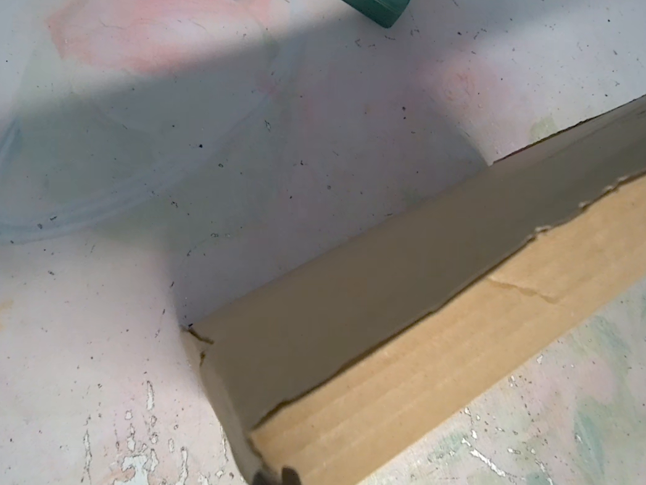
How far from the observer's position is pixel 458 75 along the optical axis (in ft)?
1.259

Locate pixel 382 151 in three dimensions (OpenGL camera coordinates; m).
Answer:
(0.045, 0.067, -0.343)

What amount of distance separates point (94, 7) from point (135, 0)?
0.096 ft

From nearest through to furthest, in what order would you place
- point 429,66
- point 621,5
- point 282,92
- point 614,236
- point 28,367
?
point 614,236 → point 28,367 → point 282,92 → point 429,66 → point 621,5

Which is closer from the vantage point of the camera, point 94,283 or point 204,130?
point 94,283

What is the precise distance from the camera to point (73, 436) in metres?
0.234

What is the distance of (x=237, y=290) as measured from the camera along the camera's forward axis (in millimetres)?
283

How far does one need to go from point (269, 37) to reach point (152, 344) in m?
0.234

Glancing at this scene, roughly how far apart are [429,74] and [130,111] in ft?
0.820

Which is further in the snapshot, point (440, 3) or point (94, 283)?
point (440, 3)

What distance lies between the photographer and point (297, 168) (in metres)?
0.315

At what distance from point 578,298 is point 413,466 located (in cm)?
21.8

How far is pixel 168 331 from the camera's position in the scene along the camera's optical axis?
263 mm

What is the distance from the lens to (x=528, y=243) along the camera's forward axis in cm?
12.2

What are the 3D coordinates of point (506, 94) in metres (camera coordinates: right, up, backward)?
(0.161, 0.123, -0.398)

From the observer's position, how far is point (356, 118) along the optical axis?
1.118 ft

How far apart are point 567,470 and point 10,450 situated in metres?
0.394

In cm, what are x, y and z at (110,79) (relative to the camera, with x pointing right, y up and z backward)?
(-15.2, 10.8, -27.9)

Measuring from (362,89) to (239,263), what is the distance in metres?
0.170

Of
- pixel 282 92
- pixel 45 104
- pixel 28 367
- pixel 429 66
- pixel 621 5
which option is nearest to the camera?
pixel 28 367

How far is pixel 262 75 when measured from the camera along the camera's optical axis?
32.0 centimetres

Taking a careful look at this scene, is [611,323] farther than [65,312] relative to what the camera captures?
Yes

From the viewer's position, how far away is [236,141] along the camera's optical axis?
303 mm
